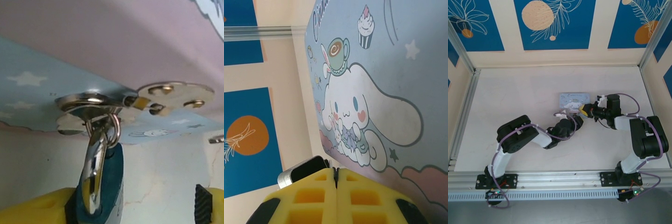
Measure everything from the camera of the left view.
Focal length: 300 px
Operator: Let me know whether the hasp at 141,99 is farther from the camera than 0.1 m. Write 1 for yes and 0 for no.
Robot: 0
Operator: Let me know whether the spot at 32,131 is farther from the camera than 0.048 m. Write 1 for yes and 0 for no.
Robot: 1
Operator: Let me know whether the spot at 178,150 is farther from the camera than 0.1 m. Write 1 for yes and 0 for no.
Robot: 1
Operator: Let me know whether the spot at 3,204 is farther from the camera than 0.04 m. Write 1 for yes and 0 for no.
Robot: 1
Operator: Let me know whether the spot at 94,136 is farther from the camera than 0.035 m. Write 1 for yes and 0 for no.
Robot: 1
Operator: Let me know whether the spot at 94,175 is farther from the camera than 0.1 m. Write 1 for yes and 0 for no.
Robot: 0
